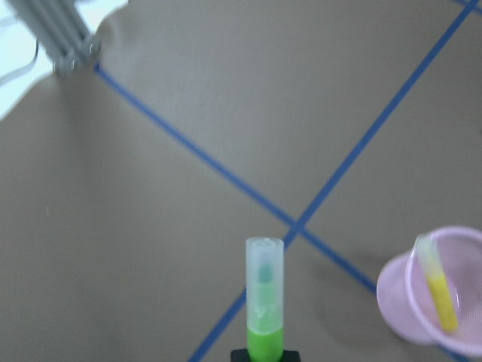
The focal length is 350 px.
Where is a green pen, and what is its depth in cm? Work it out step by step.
Location: (265, 256)
Endpoints: (246, 299), (282, 299)
Apparent size = 282 − 246 = 36 px
Physical size ≈ 1.7 cm
Distance from the camera = focal length × physical size / apparent size = 350 × 1.7 / 36 = 16.5 cm
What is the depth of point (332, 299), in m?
0.369
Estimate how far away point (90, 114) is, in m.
0.540
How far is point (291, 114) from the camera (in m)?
0.490
